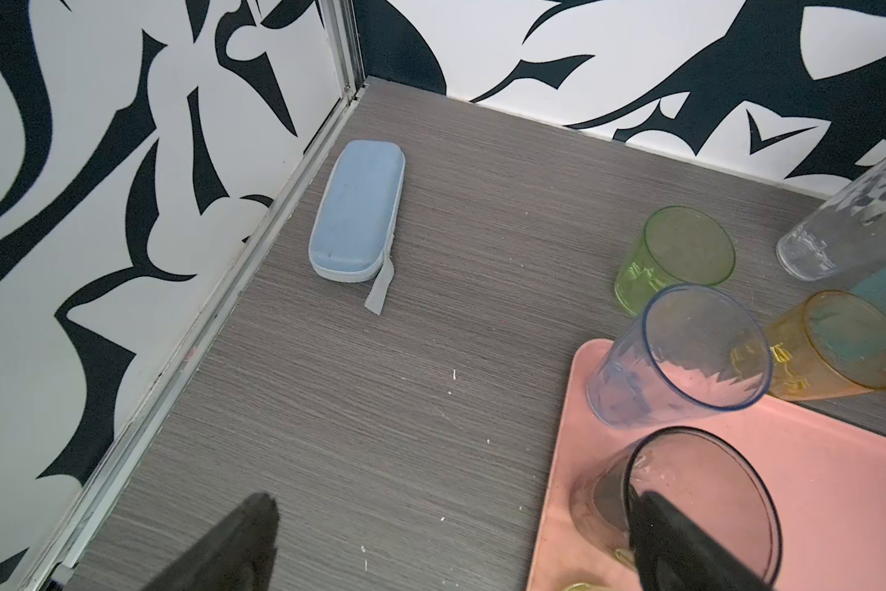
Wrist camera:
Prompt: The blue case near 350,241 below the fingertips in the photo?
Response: no

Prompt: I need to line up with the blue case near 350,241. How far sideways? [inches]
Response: 4.0 in to the left

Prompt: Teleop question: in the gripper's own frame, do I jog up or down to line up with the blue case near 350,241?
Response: down

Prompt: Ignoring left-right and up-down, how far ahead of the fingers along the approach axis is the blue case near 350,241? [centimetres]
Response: 31.6 cm

